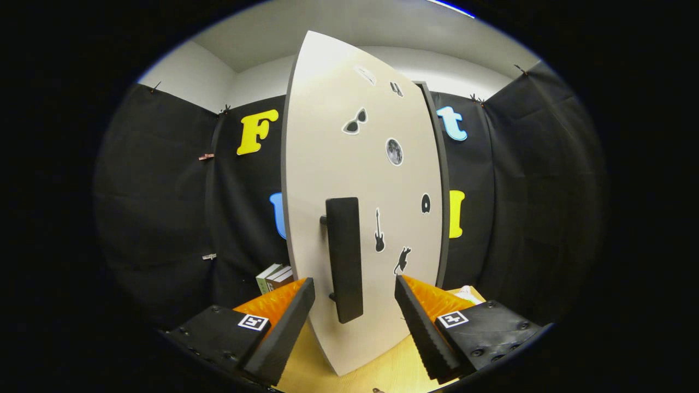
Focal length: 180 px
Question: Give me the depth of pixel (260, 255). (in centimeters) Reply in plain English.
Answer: That's 88.4 cm.

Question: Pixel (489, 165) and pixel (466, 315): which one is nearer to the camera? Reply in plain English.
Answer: Pixel (466, 315), I think.

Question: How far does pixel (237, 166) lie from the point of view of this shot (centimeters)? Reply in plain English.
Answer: 85.3 cm from the camera.

